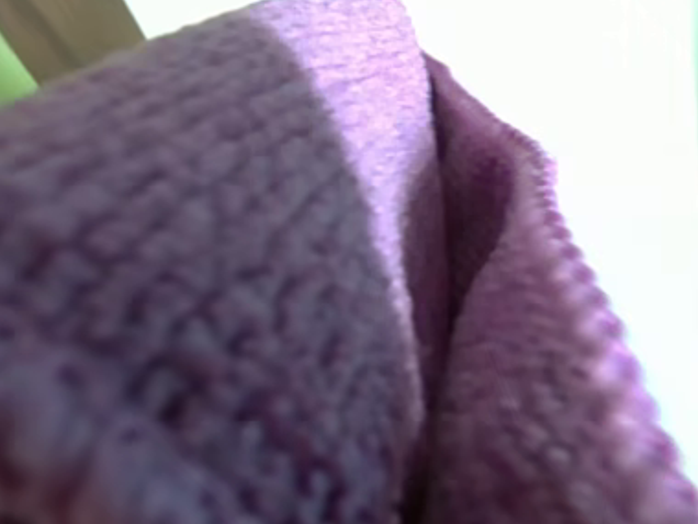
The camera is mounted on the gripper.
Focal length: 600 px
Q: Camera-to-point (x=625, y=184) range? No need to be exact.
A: It's about 46 centimeters away.
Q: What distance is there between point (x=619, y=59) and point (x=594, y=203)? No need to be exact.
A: Somewhere around 12 centimeters.
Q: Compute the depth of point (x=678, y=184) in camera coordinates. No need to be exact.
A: 45 centimeters or so.
